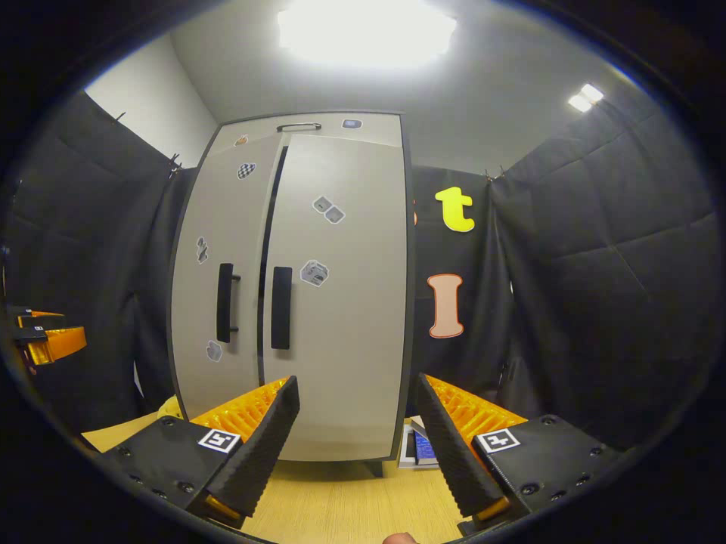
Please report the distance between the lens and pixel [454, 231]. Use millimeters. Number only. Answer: 1044
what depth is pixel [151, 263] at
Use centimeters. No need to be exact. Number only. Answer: 82
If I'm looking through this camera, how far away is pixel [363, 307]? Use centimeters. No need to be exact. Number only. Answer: 38
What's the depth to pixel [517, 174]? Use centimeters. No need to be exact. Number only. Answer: 85
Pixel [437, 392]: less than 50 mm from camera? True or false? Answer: false
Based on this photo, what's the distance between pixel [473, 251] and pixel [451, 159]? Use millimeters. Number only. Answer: 666
